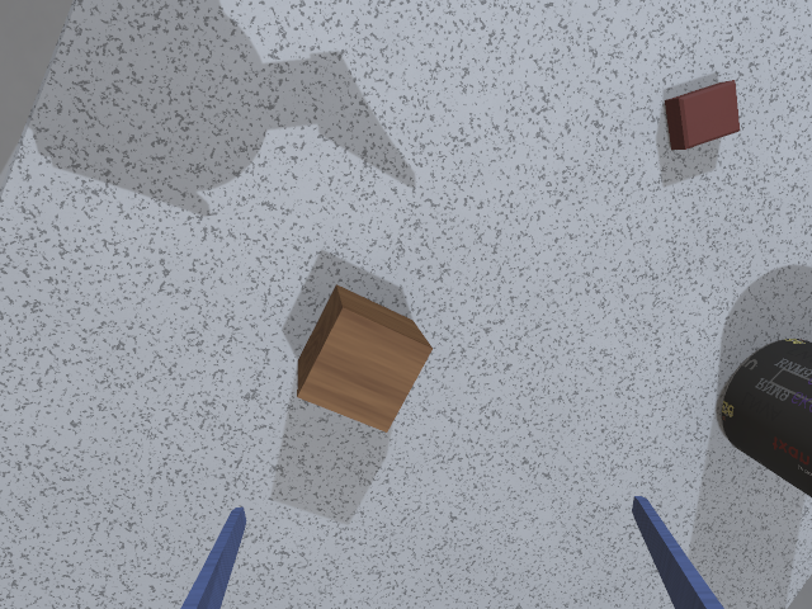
Report the horizontal and vertical correction that brings the gripper in line with the block at (702, 116).
right by 13.0 cm; up by 7.2 cm
If the gripper were to line up with the block at (360, 359), would it shift left or right?
left
In the photo, does the surface at (761, 402) appear to the left of the hand? (Y/N)
N
how much do we shift the wrist sideways to center the fingers on the surface at (306, 316)
left by 5.4 cm
how far in front of the tool tip is the block at (702, 116), along the approach
17.1 cm
Before grasping the surface at (419, 60), what lateral and vertical alignment move is needed?
left by 0.2 cm; up by 9.5 cm
Robot, how far forward along the gripper's pointing direction is the block at (360, 359) from your fingertips?
9.9 cm
After going 30 cm forward, am I still short of the surface at (306, 316)? (Y/N)
N
